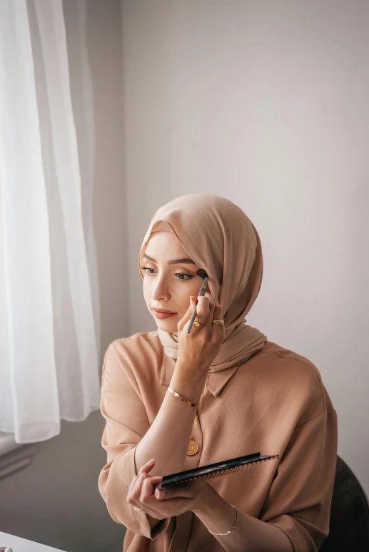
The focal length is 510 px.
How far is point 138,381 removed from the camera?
3.69ft

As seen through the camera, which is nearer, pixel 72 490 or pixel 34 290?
pixel 34 290

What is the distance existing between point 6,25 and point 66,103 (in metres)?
0.27

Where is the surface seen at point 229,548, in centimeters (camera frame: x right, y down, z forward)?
(9, 52, 97)

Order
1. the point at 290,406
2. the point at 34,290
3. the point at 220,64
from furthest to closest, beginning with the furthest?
the point at 220,64, the point at 34,290, the point at 290,406

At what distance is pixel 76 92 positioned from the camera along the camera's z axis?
1.79m

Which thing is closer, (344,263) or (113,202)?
(344,263)

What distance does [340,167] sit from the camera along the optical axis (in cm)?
160

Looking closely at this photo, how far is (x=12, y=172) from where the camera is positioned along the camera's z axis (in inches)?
55.6

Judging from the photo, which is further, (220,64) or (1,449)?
(220,64)

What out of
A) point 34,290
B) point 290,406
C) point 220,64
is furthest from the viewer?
point 220,64

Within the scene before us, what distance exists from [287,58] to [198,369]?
1.19 meters

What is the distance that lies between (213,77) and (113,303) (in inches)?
37.7

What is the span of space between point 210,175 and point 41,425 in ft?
3.39

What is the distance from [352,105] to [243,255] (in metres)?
0.81

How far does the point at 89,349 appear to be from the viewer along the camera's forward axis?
5.64ft

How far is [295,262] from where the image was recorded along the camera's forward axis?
5.68ft

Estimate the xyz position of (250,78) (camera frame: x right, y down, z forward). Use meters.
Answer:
(0.22, -0.68, 1.74)

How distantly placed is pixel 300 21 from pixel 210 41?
0.34 m

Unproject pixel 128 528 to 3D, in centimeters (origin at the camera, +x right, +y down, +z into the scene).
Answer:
(-11, 51, 103)

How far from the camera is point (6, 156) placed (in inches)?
55.1

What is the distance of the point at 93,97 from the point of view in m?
1.91

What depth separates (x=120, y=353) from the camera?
3.91 feet
